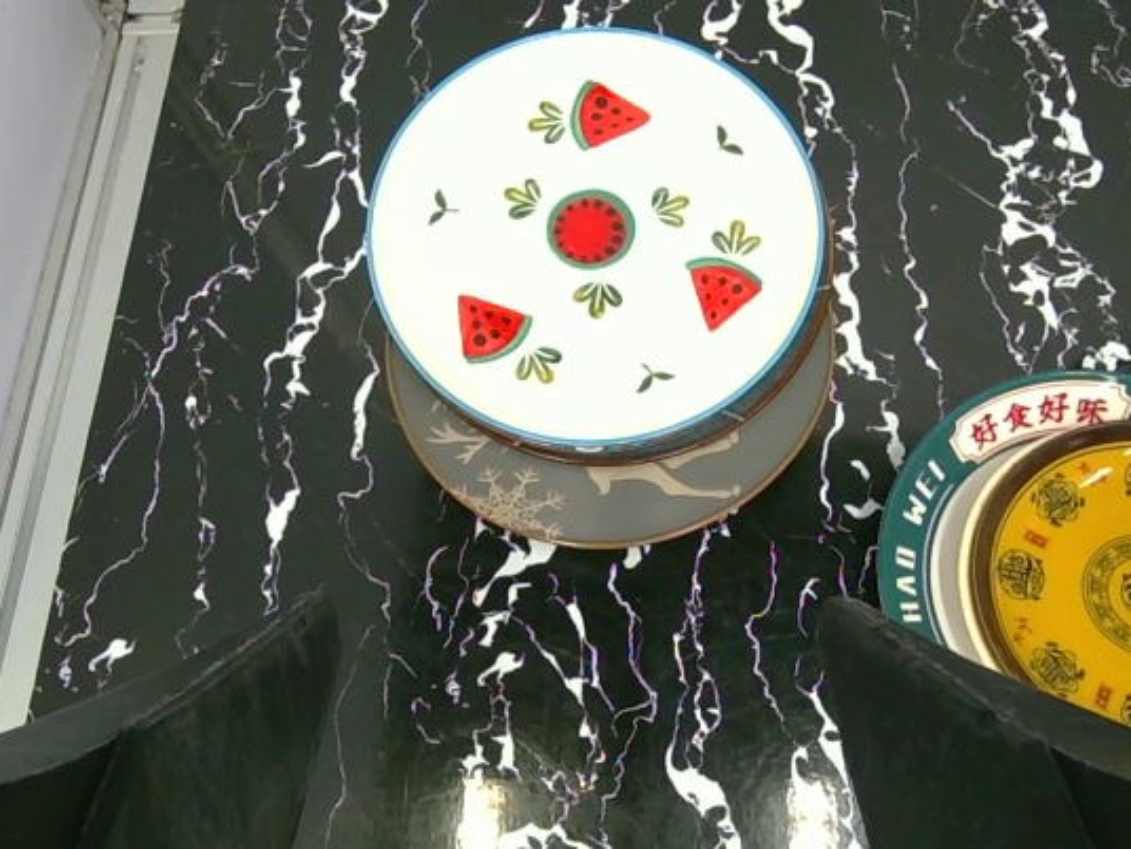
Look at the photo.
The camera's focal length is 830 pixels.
(1) For the cream plate near (600, 233) to end up at the yellow plate near (1121, 539), does it shift right or left?
Solution: Right
(2) Image-space vertical direction needed to move the yellow plate near (1121, 539) onto the cream plate near (600, 233): up or down?
Solution: Up
(3) Does the cream plate near (600, 233) measure under 12 centimeters across? Write 1 for yes and 0 for no.
Solution: 0
